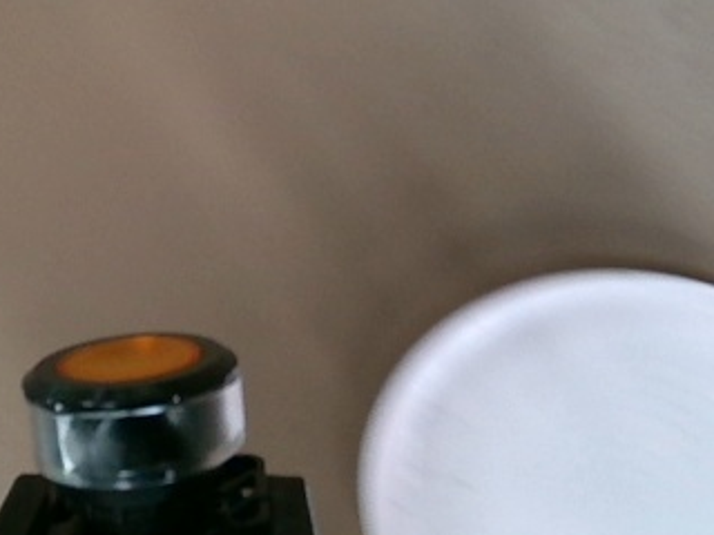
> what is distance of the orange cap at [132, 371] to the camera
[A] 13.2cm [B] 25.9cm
A
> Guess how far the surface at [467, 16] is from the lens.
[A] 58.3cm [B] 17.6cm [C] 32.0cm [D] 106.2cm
C
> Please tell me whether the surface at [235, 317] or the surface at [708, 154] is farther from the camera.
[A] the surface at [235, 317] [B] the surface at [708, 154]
A
